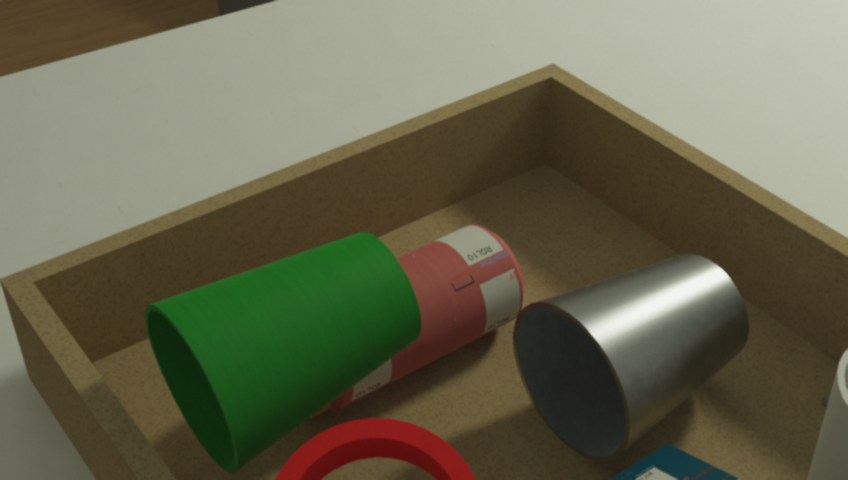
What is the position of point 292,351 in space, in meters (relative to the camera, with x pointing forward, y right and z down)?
(0.541, -0.060, 0.051)

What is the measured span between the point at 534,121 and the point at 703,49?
9.69 inches

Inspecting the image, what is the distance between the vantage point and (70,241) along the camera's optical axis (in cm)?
79.7

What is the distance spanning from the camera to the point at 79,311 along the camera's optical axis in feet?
2.209

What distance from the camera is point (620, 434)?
0.630 meters

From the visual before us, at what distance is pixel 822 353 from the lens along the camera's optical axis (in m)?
0.696

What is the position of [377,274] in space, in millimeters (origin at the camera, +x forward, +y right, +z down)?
(573, -23, 17)

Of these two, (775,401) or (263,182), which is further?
(263,182)

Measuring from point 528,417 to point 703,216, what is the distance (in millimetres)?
182

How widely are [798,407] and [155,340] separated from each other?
35.4cm

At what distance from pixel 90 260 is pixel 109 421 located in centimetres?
13.0

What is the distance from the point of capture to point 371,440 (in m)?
0.519

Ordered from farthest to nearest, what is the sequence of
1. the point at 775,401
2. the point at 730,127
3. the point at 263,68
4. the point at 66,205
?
the point at 263,68
the point at 730,127
the point at 66,205
the point at 775,401

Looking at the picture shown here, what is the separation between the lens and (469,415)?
0.660 metres

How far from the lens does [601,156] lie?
802 mm

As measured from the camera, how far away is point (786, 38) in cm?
101.3

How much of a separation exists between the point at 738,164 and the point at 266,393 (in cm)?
46.1

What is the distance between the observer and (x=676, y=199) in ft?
2.476

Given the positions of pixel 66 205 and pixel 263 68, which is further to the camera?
pixel 263 68

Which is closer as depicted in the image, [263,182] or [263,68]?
[263,182]

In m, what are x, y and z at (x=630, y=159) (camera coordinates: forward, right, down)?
(0.778, 0.136, -0.053)

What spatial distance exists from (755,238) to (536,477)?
207 mm

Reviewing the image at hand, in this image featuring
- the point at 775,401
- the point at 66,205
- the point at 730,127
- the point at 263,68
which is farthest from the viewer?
the point at 263,68
